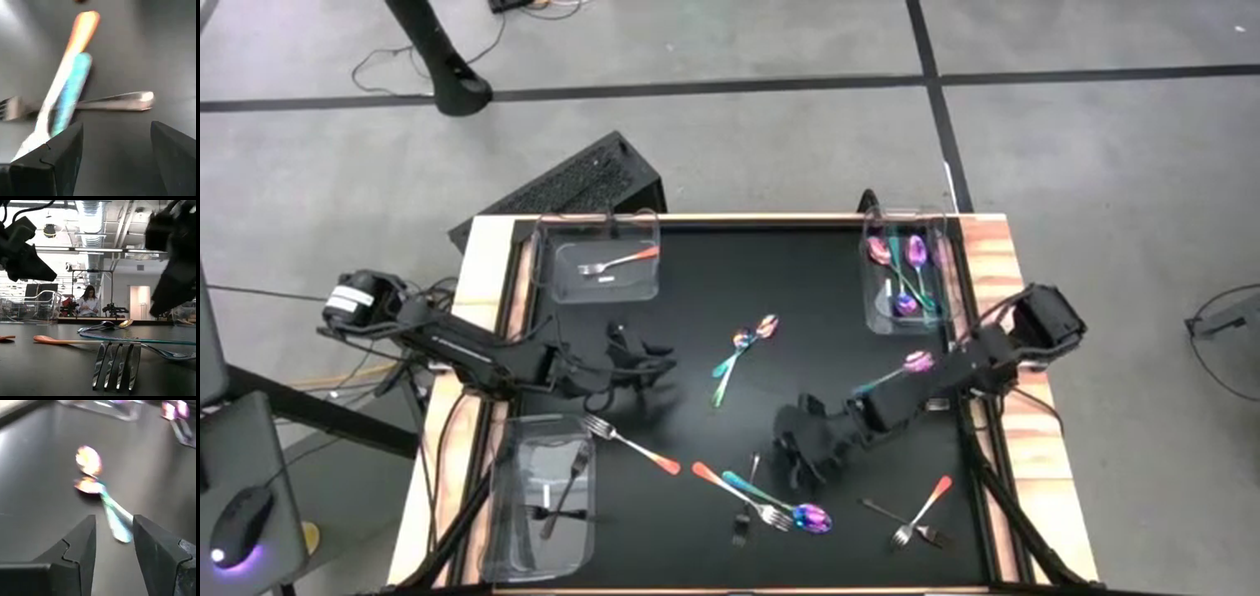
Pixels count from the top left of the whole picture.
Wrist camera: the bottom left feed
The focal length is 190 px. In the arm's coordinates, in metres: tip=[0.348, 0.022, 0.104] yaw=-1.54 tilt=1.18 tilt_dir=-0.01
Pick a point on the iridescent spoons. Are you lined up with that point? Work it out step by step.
Iridescent spoons: at (90, 470)
Spot straight below the gripper: (98, 594)
Offset right in the picture ≈ -0.013 m
Offset up in the picture ≈ 0.173 m
Picture right, in the arm's axes = (cos(yaw), sin(yaw)) = (cos(-1.54), sin(-1.54)) = (0.031, -1.000)
Picture up, in the arm's axes = (-sin(yaw), cos(yaw)) = (1.000, 0.031)
Move = offset right × picture right + offset up × picture up = -0.013 × (0.031, -1.000) + 0.173 × (1.000, 0.031) = (0.173, 0.018) m
Goal = tip + move = (0.348, 0.022) + (0.173, 0.018) = (0.521, 0.040) m
Length of the move = √(0.173² + 0.018²) = 0.174 m
Lined up (within 0.02 m)? 0.174 ≥ 0.02, so no
